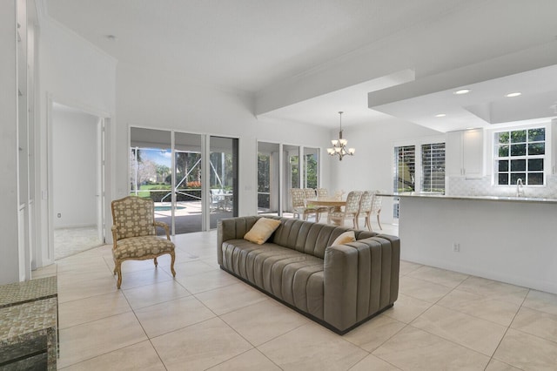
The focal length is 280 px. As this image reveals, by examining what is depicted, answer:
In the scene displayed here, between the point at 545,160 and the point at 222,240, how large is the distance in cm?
607

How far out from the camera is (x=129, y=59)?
5105 mm

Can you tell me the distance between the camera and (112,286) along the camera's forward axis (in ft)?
10.5

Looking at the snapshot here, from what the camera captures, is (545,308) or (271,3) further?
(271,3)

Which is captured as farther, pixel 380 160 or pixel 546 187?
pixel 380 160

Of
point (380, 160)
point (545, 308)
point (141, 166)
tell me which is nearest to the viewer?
point (545, 308)

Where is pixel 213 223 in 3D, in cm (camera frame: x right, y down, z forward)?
(-158, 92, 677)

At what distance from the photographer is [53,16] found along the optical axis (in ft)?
12.5

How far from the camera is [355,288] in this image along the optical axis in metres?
2.27

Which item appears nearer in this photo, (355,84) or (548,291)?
(548,291)

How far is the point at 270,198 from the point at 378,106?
4559 millimetres

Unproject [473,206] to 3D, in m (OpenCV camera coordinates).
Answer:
(2.62, 0.29, 3.71)

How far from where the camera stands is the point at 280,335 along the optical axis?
2.21 metres

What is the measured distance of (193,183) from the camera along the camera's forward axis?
20.7 feet

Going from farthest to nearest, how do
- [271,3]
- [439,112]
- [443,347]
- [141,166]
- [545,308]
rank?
[141,166] → [439,112] → [271,3] → [545,308] → [443,347]

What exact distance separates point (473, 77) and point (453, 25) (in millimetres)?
887

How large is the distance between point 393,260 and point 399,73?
3024 millimetres

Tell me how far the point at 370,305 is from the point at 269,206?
19.1 feet

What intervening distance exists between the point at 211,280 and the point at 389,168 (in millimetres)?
6122

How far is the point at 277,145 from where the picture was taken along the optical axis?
7.97 m

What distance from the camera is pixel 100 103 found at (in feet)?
15.9

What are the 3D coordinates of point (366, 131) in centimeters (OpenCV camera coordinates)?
(265, -161, 831)

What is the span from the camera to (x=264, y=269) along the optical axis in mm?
2926
